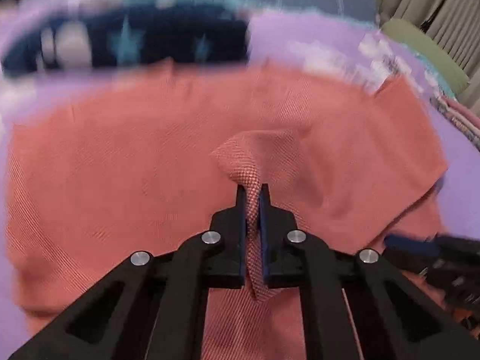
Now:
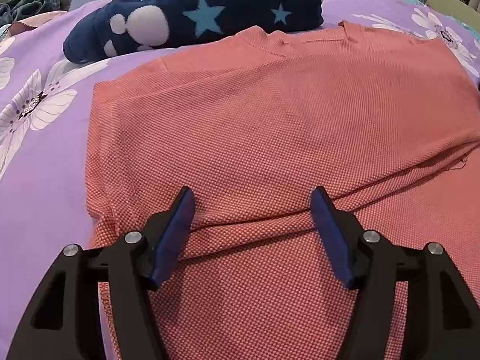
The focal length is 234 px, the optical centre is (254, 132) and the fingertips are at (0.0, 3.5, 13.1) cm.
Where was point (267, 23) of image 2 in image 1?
[187, 54]
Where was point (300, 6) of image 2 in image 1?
[225, 38]
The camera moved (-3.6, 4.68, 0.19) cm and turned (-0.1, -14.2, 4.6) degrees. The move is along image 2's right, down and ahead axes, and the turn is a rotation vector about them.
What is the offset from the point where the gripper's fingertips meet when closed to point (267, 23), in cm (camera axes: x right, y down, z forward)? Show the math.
Same point in image 1: (187, 54)
Lens distortion: too large to triangulate
Estimated depth ≈ 26.6 cm
Right of the camera ≈ 1.7 cm
Down from the camera ≈ -13.5 cm
Offset = (right, down, depth) - fingertips = (1.7, -13.5, 26.6) - (0.0, 3.5, 13.1) = (1.7, -17.0, 13.5) cm
Between the fingers? no
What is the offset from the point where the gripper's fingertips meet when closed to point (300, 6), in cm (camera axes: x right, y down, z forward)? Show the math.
Same point in image 1: (225, 38)
Lens distortion: too large to triangulate
Estimated depth ≈ 25.5 cm
Right of the camera ≈ 5.8 cm
Down from the camera ≈ -15.6 cm
Offset = (right, down, depth) - fingertips = (5.8, -15.6, 25.5) - (0.0, 3.5, 13.1) = (5.8, -19.1, 12.4) cm
Between the fingers? no
